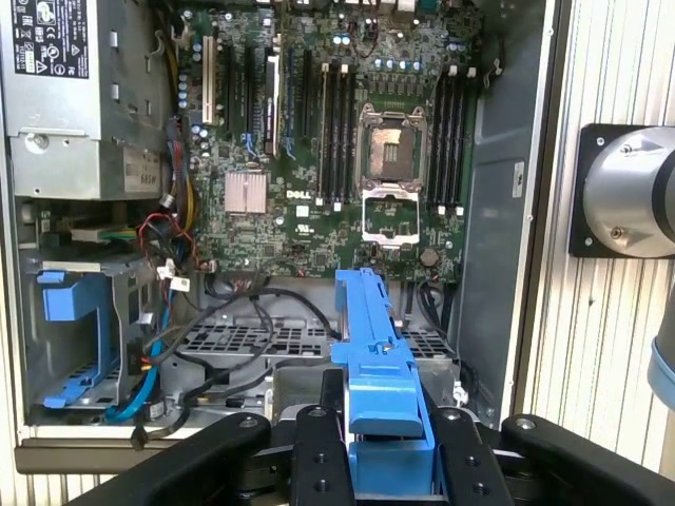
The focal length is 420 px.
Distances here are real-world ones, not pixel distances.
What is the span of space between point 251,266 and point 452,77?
1.000 feet

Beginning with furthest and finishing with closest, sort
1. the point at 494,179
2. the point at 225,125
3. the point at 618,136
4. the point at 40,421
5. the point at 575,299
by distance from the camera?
the point at 575,299 > the point at 618,136 > the point at 225,125 > the point at 494,179 > the point at 40,421

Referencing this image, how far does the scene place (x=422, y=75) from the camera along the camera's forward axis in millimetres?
453

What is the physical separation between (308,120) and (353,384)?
0.378m

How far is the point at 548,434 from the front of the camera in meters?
0.108

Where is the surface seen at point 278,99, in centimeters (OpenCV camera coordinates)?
(-5.3, -14.5, 38.0)

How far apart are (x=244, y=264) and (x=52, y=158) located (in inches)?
8.41

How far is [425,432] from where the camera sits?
0.352 feet

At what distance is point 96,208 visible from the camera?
0.390 m

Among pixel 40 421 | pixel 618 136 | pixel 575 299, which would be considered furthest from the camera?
pixel 575 299

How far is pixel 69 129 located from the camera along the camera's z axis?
0.302 m

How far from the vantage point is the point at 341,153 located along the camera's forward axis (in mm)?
457

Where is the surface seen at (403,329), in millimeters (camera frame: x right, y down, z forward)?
(80, 85, 502)

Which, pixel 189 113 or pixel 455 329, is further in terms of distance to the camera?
pixel 455 329

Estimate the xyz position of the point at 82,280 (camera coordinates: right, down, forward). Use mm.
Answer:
(-210, 18, 342)

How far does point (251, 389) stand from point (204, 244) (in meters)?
0.169

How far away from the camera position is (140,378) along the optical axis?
1.217ft

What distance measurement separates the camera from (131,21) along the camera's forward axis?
0.342 meters

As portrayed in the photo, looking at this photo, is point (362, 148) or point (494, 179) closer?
point (494, 179)

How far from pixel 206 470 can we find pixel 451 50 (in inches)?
18.48

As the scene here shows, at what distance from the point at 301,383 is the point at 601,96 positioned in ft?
1.556

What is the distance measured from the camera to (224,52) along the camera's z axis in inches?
17.12

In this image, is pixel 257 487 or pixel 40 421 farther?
pixel 40 421
